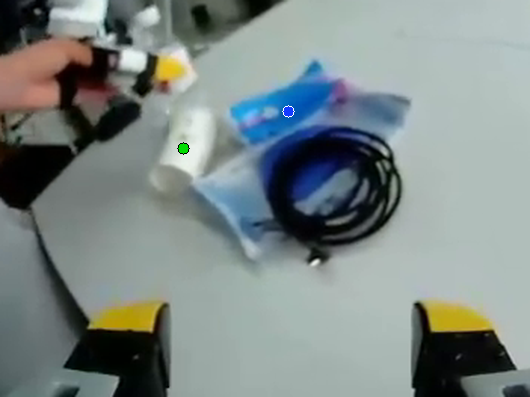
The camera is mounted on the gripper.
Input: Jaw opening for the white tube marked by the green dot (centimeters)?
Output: 4.9 centimetres
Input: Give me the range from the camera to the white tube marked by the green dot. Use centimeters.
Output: 30.3 centimetres
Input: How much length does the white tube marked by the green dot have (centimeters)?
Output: 10.0 centimetres
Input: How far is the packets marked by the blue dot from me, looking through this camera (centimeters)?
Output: 34.5 centimetres
